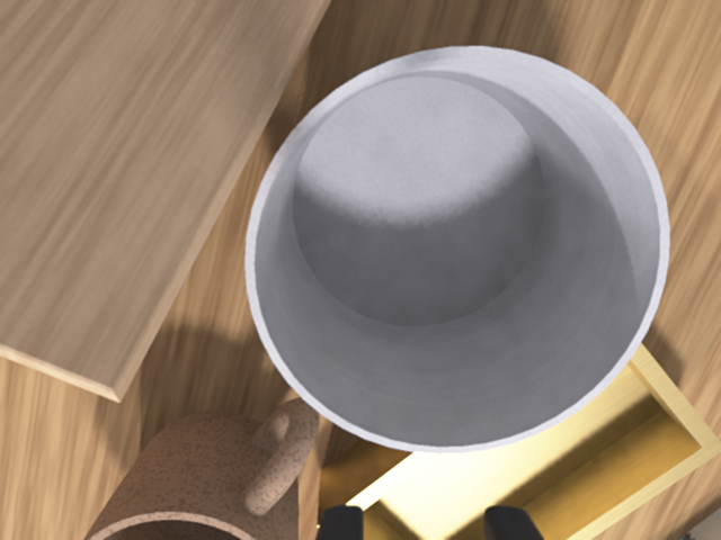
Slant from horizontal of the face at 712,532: 90 deg
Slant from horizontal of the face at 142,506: 89 deg
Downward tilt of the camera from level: 73 deg
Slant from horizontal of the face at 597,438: 0 deg
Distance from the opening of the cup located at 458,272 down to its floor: 0.073 metres
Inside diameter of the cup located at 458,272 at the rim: 0.093 metres
